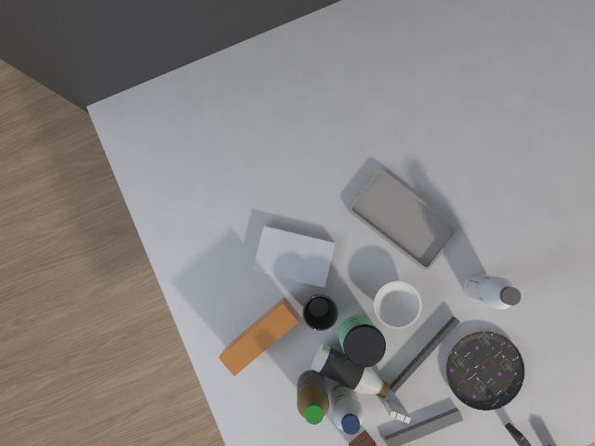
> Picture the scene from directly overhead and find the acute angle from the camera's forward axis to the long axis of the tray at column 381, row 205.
51 deg.
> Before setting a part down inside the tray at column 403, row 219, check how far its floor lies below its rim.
1.3 centimeters.
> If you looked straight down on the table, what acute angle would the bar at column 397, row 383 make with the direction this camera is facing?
44 deg.
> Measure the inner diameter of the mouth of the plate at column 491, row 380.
14.6 centimeters.
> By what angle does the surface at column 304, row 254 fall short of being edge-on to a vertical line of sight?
90 deg.
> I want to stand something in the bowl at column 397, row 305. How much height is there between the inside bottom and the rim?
4.3 centimeters.
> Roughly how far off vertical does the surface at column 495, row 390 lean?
90 deg.
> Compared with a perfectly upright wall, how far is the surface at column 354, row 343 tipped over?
90 deg.
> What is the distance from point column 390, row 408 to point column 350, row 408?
10.9 centimeters.
